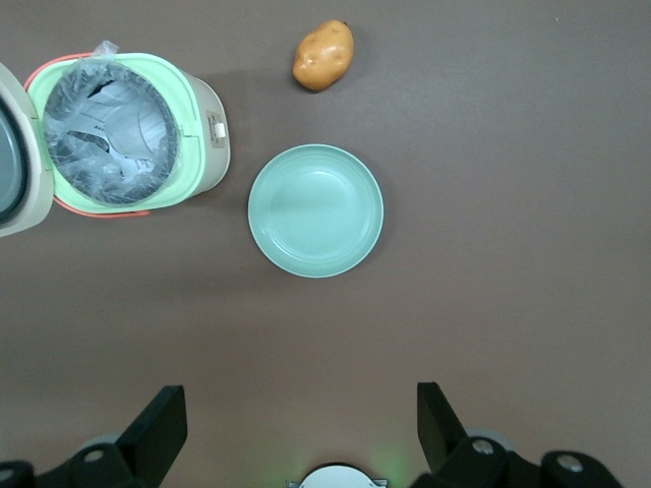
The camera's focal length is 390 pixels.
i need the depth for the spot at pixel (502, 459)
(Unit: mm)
Looks like 89 mm.

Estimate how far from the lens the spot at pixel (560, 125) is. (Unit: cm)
Depth: 55.5 cm.

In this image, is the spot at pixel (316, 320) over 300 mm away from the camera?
Yes.

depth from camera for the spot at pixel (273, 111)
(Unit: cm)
Close to 56.3 cm.

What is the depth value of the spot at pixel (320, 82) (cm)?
That's 51.3 cm.

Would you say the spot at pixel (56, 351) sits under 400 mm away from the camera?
No.

